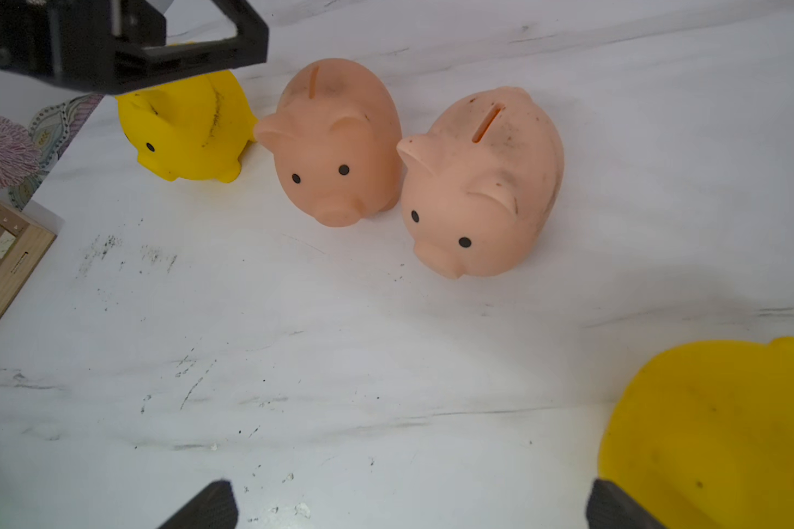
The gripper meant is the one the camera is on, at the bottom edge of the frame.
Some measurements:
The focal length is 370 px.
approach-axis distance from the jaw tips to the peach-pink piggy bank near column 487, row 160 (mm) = 154
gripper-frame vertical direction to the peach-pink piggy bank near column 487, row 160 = up
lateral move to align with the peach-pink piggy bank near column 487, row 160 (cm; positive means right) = 4
